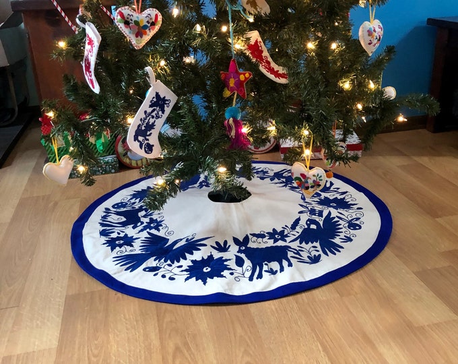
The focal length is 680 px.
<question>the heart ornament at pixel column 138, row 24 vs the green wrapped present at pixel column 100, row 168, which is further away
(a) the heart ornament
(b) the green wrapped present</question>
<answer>(b)</answer>
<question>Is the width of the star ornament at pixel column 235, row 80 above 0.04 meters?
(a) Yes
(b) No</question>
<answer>(a)</answer>
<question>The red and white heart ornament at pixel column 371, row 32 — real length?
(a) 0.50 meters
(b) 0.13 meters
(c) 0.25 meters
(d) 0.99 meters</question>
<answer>(b)</answer>
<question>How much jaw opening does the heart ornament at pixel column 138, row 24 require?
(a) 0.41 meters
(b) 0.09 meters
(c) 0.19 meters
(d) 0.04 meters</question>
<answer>(b)</answer>
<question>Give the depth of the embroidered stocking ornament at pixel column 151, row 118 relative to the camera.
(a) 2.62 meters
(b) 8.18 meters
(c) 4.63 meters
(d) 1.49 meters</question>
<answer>(d)</answer>
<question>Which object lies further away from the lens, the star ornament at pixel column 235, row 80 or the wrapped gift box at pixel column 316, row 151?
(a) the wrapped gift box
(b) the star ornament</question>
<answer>(a)</answer>
